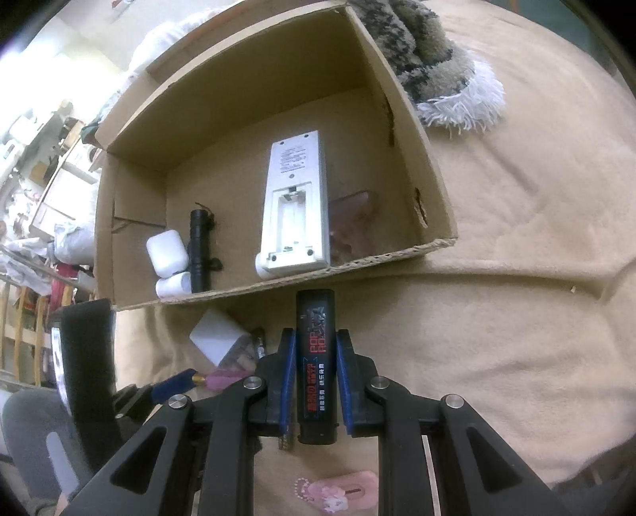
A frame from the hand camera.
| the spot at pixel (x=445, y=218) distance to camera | 3.3in. |
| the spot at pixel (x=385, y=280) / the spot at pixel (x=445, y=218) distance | 3.5in. |
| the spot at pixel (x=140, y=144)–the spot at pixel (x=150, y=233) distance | 4.2in. |
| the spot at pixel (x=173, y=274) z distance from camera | 9.0in. |
